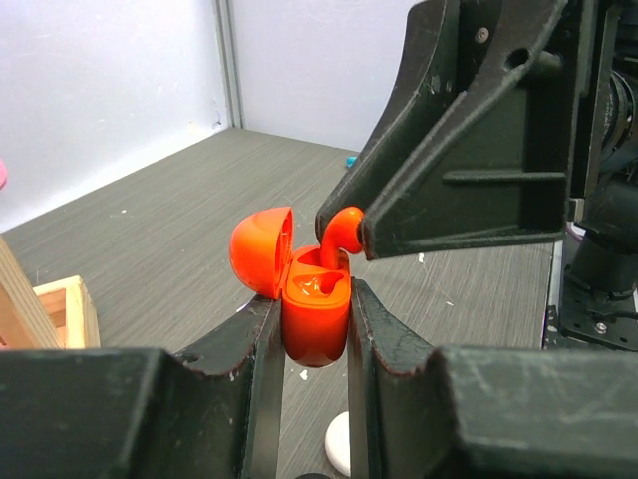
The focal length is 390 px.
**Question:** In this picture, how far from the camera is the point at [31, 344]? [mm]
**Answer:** Approximately 267 millimetres.

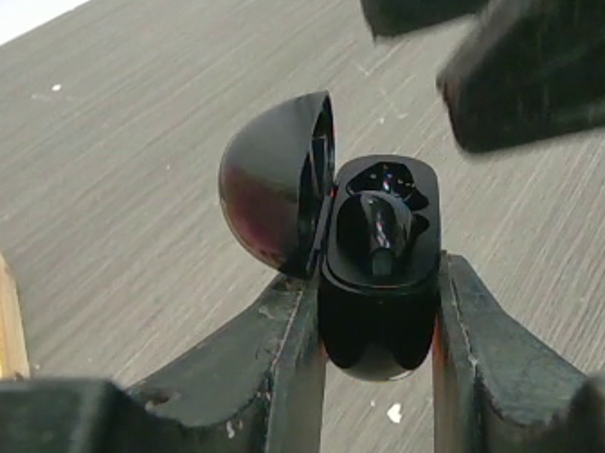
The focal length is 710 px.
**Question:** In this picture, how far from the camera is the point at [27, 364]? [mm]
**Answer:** Approximately 408 millimetres.

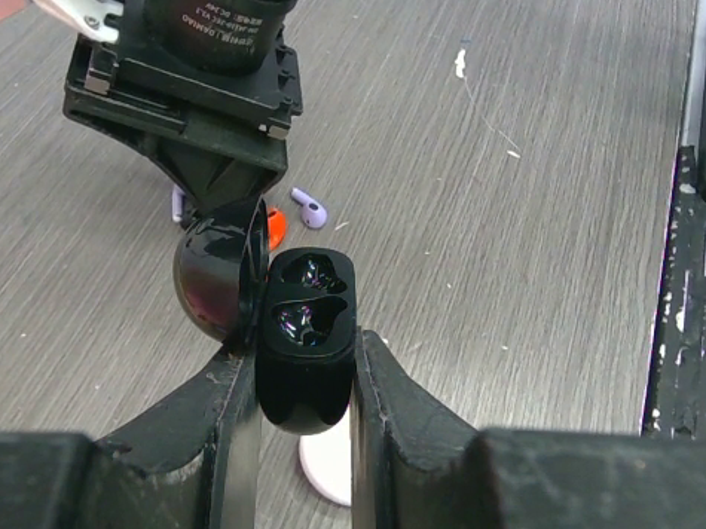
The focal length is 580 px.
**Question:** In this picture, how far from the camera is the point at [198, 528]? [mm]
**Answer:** Approximately 62 millimetres.

